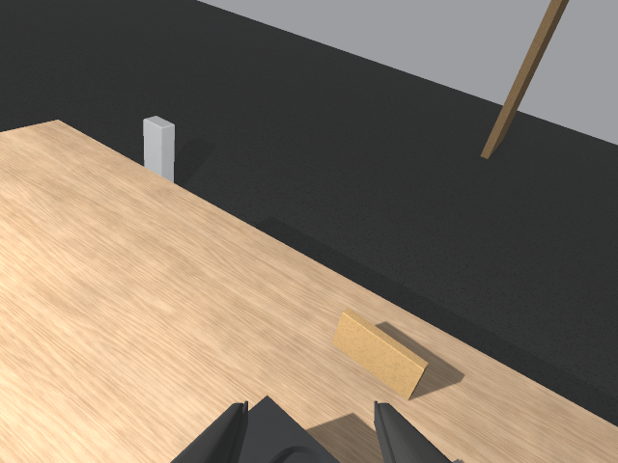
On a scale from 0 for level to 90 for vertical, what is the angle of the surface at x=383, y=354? 90 degrees
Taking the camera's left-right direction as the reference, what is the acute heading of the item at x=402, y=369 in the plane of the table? 39 degrees
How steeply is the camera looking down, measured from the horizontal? 34 degrees
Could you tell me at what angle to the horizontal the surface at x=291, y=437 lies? 0 degrees
